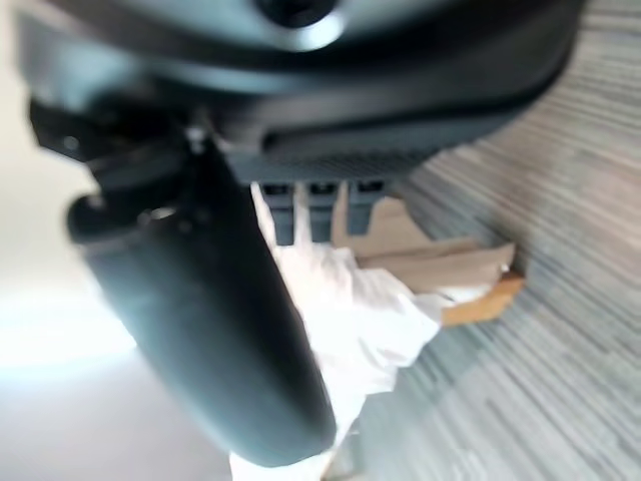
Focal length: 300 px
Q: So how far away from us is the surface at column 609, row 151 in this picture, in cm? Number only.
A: 56.9
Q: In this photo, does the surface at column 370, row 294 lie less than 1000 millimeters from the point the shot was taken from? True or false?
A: True.
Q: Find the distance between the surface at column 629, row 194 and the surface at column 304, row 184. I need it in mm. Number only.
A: 726
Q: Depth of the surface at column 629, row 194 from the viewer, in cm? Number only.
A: 55.4
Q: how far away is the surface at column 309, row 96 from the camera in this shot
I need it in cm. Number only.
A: 5.2
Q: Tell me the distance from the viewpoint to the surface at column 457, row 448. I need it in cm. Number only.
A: 103.4
